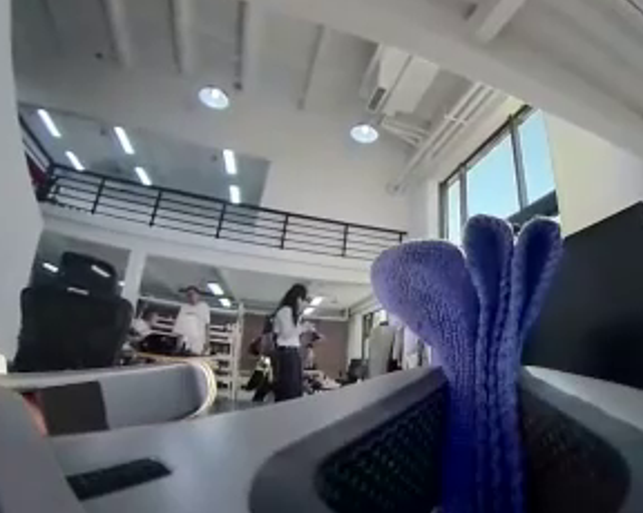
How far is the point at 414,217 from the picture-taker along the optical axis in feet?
25.052

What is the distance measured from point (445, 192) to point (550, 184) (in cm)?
341.8

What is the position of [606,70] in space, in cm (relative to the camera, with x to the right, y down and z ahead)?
(183.4, -128.8, 151.0)

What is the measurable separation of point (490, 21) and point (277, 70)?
20.348 ft

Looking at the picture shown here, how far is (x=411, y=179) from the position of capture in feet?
24.779

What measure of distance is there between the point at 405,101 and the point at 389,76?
848mm

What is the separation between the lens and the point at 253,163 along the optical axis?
25.457 ft

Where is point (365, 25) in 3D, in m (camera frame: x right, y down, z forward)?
(0.133, -1.172, 1.537)

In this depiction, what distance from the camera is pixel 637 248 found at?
0.150m

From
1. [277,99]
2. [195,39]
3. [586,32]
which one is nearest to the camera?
[586,32]

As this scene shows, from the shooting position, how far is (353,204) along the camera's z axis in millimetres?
7686

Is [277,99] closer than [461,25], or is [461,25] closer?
[461,25]

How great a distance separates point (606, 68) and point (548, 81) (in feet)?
1.797

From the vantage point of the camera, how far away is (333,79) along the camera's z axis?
655.0cm

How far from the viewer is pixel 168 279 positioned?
752.3 cm

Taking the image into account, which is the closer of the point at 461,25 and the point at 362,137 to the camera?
the point at 461,25

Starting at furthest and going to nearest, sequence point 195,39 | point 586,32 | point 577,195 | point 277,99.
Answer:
point 277,99 → point 195,39 → point 577,195 → point 586,32

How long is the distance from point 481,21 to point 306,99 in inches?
248.83

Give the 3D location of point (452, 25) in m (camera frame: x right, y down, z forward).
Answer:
(0.613, -1.272, 1.509)

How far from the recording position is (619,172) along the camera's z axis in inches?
87.05

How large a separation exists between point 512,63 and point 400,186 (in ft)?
20.517

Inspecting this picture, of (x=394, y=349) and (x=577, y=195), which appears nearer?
(x=577, y=195)

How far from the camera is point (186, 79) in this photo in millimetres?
7142
